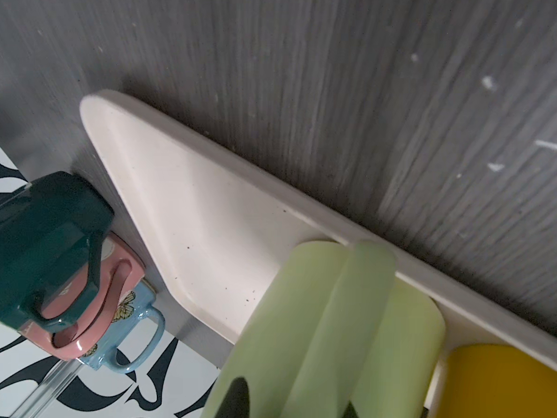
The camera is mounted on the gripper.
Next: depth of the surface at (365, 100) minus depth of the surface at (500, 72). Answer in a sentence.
From the camera, the surface at (365, 100) is more distant than the surface at (500, 72) by 0.023 metres.
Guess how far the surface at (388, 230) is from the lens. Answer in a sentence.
The estimated depth of the surface at (388, 230) from the camera is 0.118 metres.
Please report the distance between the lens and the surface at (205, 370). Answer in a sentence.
From where the picture was taken, the surface at (205, 370) is about 0.754 metres away.
